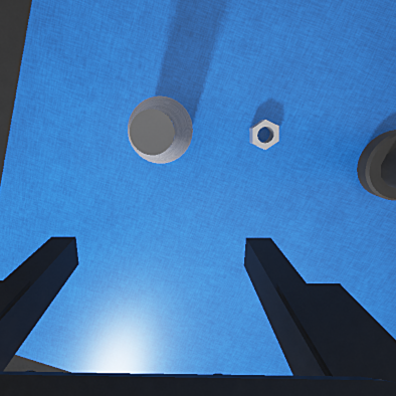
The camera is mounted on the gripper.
Does the nut @ (271, 134) lie left or right of the jaws?
Right.
Shift the hand to face the bottle @ (160, 130): how much over and up or down?
Left 0.003 meters / up 0.061 meters.
Along the direction of approach, how far does the nut @ (271, 134) lie ahead of the tips?
0.215 meters.
Report the distance the bottle @ (160, 130) lies ahead of the fingertips along the gripper's heading.
0.050 meters.
Given the wrist camera frame, should the end effector be moved up or down to point directly at the nut @ (271, 134)?
Up.
